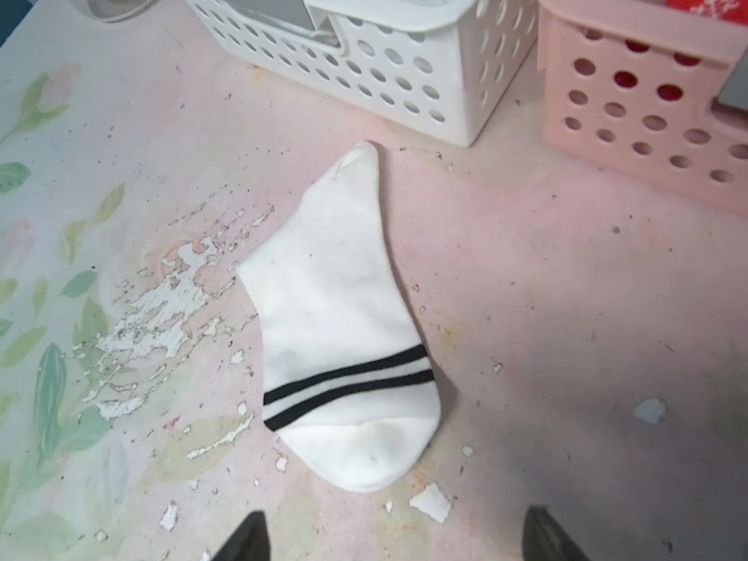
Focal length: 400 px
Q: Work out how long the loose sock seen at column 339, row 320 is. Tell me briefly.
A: Looks like 0.141 meters.
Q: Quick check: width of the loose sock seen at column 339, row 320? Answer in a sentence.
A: That'd be about 0.078 meters.
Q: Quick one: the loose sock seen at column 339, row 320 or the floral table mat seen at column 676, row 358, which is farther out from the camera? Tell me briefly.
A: The loose sock, by depth.
